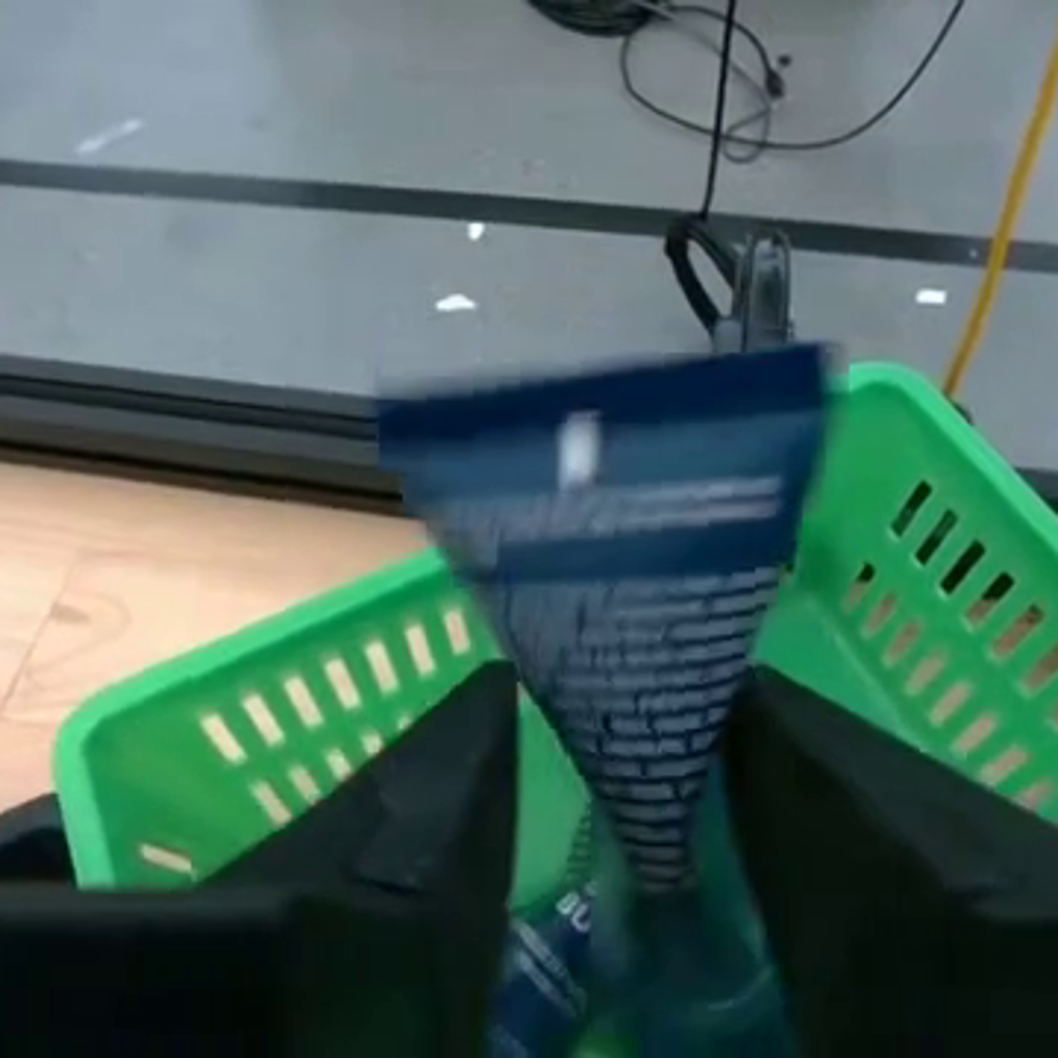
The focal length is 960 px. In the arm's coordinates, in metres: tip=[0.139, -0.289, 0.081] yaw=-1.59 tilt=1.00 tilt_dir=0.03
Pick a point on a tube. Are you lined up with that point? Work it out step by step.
Tube: at (606, 601)
Going straight down, the gripper lands at: (615, 694)
Gap right in the image ≈ -0.001 m
Gap up in the image ≈ -0.006 m, ignoring height (the point only appears above the landing spot because of the viewpoint)
Image right, in the arm's axes = (cos(yaw), sin(yaw)) = (cos(-1.59), sin(-1.59)) = (-0.019, -1.000)
Image up, in the arm's axes = (-sin(yaw), cos(yaw)) = (1.000, -0.019)
Move = gap right × image right + gap up × image up = -0.001 × (-0.019, -1.000) + (-0.006) × (1.000, -0.019) = (-0.006, 0.001) m
New position = tip + move = (0.139, -0.289) + (-0.006, 0.001) = (0.133, -0.288) m
Length of the move = √((-0.006)² + 0.001²) = 0.006 m
Lined up (within 0.02 m)? 0.006 < 0.02, so yes
